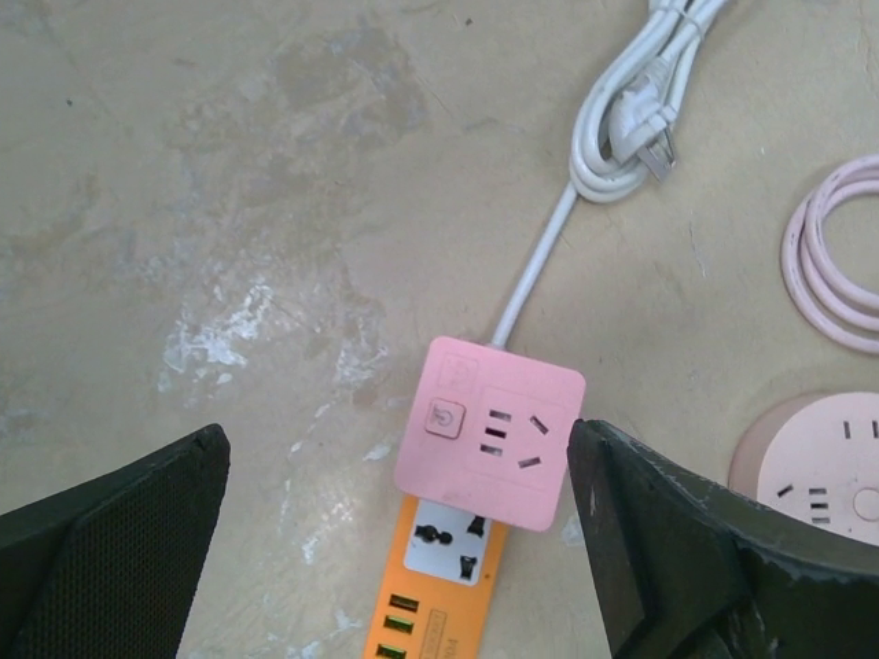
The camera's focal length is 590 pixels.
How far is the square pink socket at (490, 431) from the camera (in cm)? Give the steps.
Real size ≈ 5.8 cm
Endpoints: (468, 511), (512, 354)
Size in pixels = √((512 − 468)² + (511 − 354)²) = 163 px
Depth = focal length × real size ÷ size in pixels = 590 × 5.8 ÷ 163 = 21.0 cm
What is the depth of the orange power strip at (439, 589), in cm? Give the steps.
Real size ≈ 4.8 cm
Endpoints: (384, 576), (489, 602)
Size in pixels = √((489 − 384)² + (602 − 576)²) = 108 px
Depth = focal length × real size ÷ size in pixels = 590 × 4.8 ÷ 108 = 26.2 cm
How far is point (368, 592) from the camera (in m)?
0.291
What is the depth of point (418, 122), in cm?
32.7
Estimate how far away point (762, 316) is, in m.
0.303
